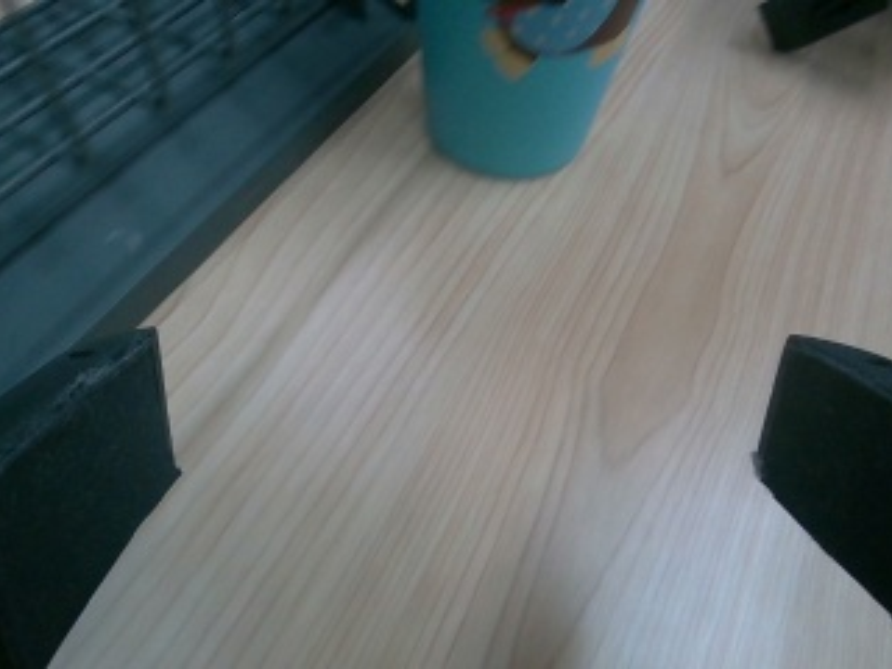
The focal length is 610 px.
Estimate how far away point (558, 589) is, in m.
0.136
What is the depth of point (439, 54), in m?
0.180
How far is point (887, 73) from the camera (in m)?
0.253
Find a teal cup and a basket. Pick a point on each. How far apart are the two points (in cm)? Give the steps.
Teal cup: pixel (519, 85), depth ≈ 17.5 cm
Basket: pixel (23, 210), depth ≈ 16.7 cm
Offset across the image ≈ 14.4 cm
Depth offset = 17.5 - 16.7 = 0.8 cm
Straight-line distance = sqrt(offset across the image^2 + depth offset^2) = sqrt(14.4^2 + 0.8^2) = 14.4 cm
